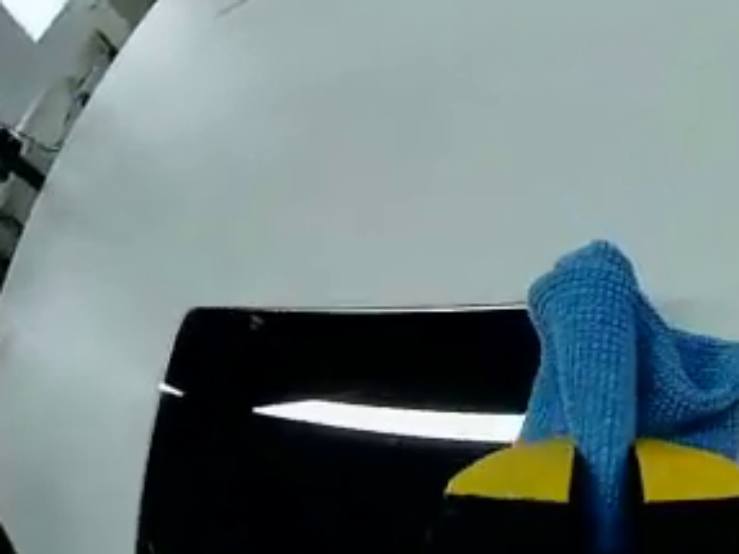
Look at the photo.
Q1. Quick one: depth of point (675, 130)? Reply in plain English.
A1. Along the camera's viewing axis, point (675, 130) is 15.8 cm out.

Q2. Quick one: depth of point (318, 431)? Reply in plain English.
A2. Along the camera's viewing axis, point (318, 431) is 19.2 cm out.

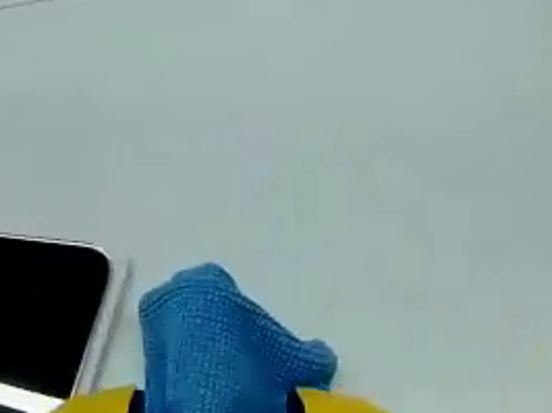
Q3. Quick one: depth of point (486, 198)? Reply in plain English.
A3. Along the camera's viewing axis, point (486, 198) is 20.5 cm out.

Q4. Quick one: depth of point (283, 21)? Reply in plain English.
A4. Along the camera's viewing axis, point (283, 21) is 33.7 cm out.

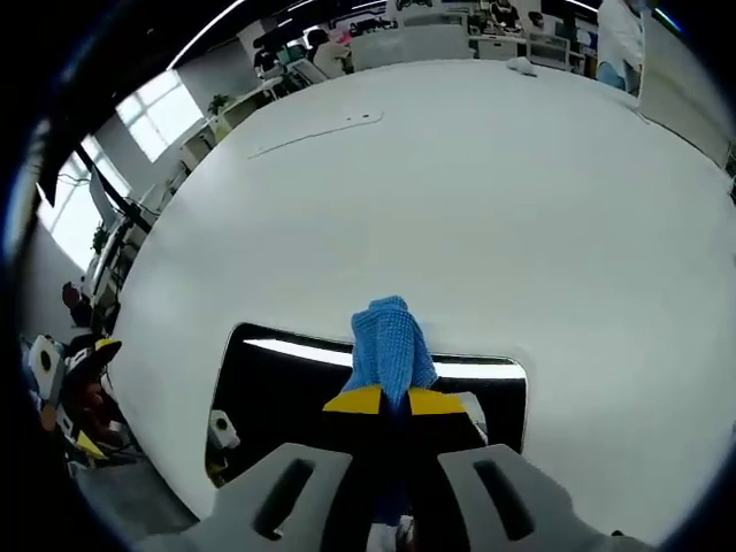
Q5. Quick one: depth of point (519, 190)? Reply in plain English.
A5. Along the camera's viewing axis, point (519, 190) is 19.2 cm out.

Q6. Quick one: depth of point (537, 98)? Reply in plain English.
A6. Along the camera's viewing axis, point (537, 98) is 30.7 cm out.

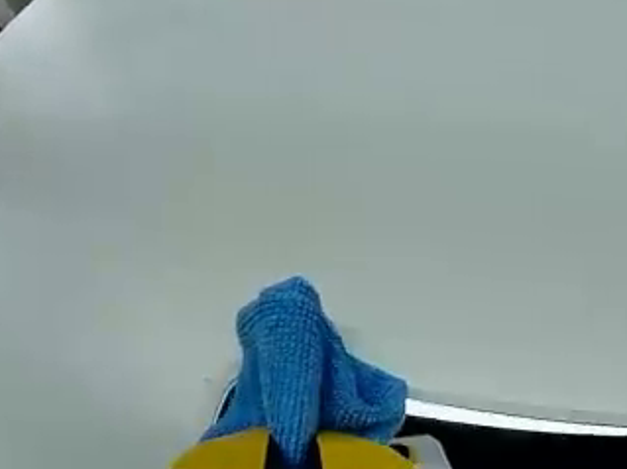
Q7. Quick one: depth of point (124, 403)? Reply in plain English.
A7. Along the camera's viewing axis, point (124, 403) is 15.2 cm out.

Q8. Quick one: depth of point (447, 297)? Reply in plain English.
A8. Along the camera's viewing axis, point (447, 297) is 15.4 cm out.

